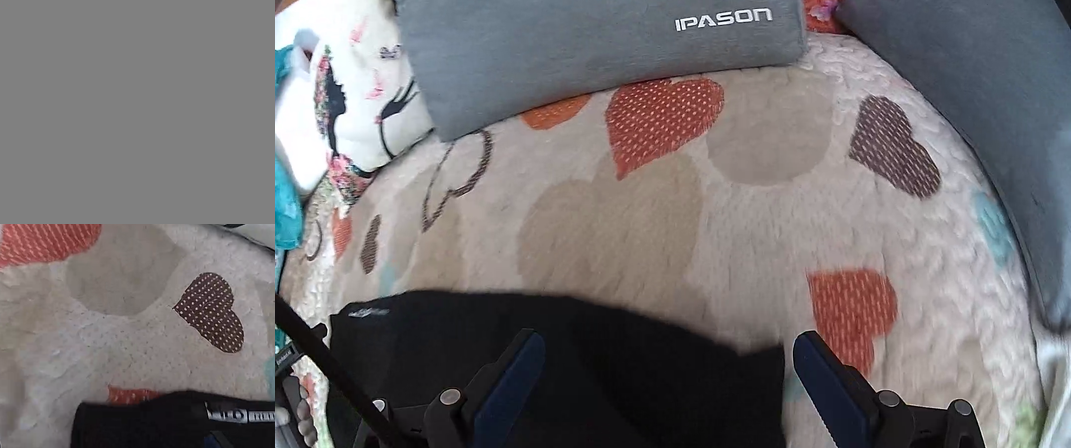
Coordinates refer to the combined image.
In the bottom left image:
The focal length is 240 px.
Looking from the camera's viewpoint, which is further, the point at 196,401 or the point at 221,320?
the point at 221,320

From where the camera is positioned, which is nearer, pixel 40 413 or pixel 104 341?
pixel 40 413

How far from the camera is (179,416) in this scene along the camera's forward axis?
0.476 ft

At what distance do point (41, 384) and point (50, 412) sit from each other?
0.67 inches

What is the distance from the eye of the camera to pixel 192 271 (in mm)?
220

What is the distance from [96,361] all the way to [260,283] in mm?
216

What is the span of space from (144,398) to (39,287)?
0.104 metres

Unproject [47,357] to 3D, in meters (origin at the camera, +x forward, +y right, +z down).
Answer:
(0.139, -0.054, 0.012)

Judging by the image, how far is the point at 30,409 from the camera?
0.121 m

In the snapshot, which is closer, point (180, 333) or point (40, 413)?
point (40, 413)

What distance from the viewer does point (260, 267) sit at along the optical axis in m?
0.274

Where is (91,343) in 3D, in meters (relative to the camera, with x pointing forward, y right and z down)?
(0.154, -0.029, 0.005)

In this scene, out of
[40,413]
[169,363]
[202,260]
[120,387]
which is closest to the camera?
[40,413]

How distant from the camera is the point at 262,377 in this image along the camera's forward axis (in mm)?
196

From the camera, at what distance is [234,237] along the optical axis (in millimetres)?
282

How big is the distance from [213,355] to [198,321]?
0.029 m

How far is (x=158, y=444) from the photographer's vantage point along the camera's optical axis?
0.131m

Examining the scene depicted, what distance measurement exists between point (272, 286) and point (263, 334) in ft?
0.288

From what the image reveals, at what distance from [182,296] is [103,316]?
0.241 ft

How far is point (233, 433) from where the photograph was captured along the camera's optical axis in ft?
0.499

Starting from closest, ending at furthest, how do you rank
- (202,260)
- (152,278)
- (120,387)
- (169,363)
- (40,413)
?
(40,413) → (120,387) → (169,363) → (152,278) → (202,260)

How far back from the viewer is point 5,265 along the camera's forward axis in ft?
0.510

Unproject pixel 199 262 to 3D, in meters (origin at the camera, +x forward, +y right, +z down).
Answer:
(0.229, 0.062, -0.073)
